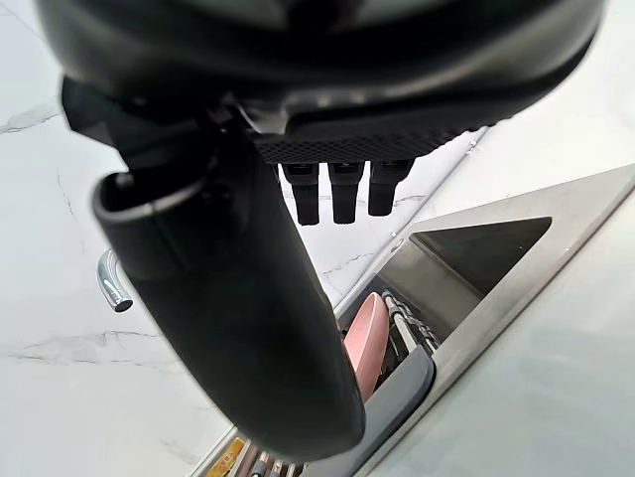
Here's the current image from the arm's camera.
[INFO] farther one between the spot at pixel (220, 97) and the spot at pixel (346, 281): The spot at pixel (346, 281)
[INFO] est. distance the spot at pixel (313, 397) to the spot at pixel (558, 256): 0.09 meters
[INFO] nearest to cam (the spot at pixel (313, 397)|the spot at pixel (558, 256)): The spot at pixel (313, 397)
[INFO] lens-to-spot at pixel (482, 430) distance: 0.08 meters
